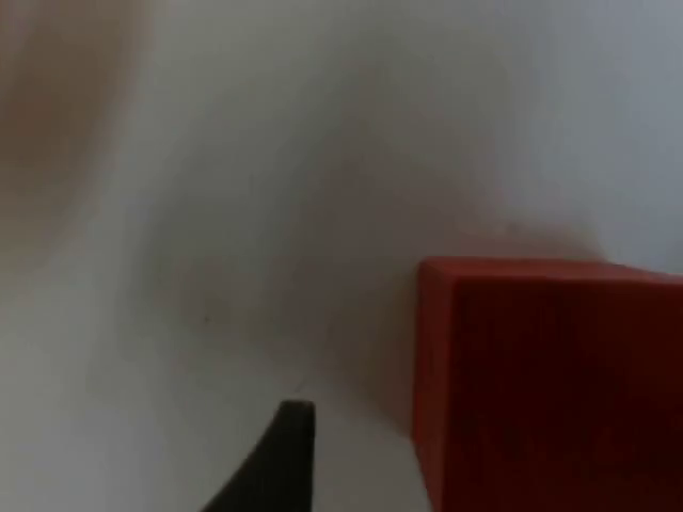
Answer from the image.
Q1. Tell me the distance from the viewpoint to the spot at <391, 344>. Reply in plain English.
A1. From the look of it, the spot at <391, 344> is 17 cm from the camera.

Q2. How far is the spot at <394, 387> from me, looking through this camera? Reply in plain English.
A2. From the look of it, the spot at <394, 387> is 17 cm from the camera.

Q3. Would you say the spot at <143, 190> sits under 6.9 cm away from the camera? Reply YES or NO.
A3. NO

